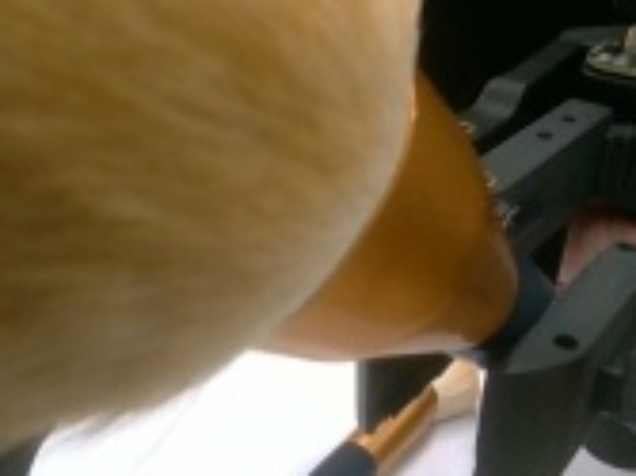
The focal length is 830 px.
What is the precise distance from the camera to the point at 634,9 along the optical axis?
185 millimetres

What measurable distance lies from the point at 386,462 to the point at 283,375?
2.53 inches

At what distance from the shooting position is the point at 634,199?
18.1 centimetres

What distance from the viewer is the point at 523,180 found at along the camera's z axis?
0.164 meters

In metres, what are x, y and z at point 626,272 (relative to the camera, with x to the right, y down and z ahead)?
(0.039, 0.004, 0.107)

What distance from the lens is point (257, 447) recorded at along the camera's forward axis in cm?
29.8

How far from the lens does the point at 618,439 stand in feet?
0.663

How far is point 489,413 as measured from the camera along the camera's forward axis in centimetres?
9.3

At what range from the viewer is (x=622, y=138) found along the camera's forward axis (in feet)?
0.582

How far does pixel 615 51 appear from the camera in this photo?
189 mm

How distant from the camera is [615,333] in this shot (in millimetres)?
101

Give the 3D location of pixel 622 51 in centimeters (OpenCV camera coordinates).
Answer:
(6.7, -4.1, 18.8)

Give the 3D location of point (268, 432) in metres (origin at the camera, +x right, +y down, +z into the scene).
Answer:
(-0.019, 0.072, 0.306)
